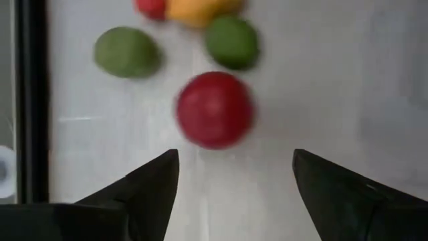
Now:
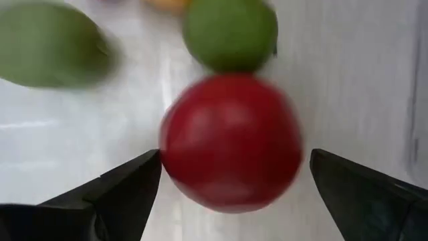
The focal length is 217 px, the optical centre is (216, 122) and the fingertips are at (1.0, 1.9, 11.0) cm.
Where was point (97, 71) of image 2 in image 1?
[152, 67]
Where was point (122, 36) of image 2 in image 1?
[167, 45]
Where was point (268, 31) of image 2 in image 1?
[252, 44]
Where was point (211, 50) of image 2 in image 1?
[220, 54]
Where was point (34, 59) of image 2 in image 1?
[121, 60]
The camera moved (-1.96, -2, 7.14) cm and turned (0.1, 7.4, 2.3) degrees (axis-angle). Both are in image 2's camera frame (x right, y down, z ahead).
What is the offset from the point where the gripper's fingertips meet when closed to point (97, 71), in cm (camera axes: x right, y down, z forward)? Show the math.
Same point in image 1: (152, 67)
Lens distortion: small
Corrected for the turn = (152, 67) rotated by (-0.1, -7.4, -2.3) degrees = (118, 68)
Shift in x = 118 − 97 = 21 px
Pixels from centre = 118 − 216 = -98 px
Depth = (focal length × move right − pixels from centre × move ahead) ÷ shift = (217 × (-1.96) − (-98) × 7.14) ÷ 21 = (-425.32 − (-699.72)) ÷ 21 = 274.4 ÷ 21 = 13.1 cm
Right of the camera = (x − centre x) × depth ÷ focal length = (97 − 216) × 13.1 ÷ 217 = -7.2 cm
Down from the camera = (y − centre y) × depth ÷ focal length = (71 − 122) × 13.1 ÷ 217 = -3.1 cm
From the fingertips = (right, down, depth) − fingertips = (-7.2, -3.1, 13.1) − (1.0, 1.9, 11.0) = (-8.2, -5.0, 2.1) cm
Is that point where the fingertips would close? no
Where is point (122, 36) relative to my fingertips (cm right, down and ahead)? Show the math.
Same point in image 1: (167, 45)
Lens distortion: small, but the shift is too small to rely on once the turn is undone
Depth by eye ≈ 13.9 cm
Right of the camera = (x − centre x) × depth ÷ focal length = (122 − 216) × 13.9 ÷ 217 = -6.0 cm
Down from the camera = (y − centre y) × depth ÷ focal length = (36 − 122) × 13.9 ÷ 217 = -5.5 cm
From the fingertips = (right, down, depth) − fingertips = (-6.0, -5.5, 13.9) − (1.0, 1.9, 11.0) = (-7.0, -7.4, 2.9) cm
Is that point where the fingertips would close? no
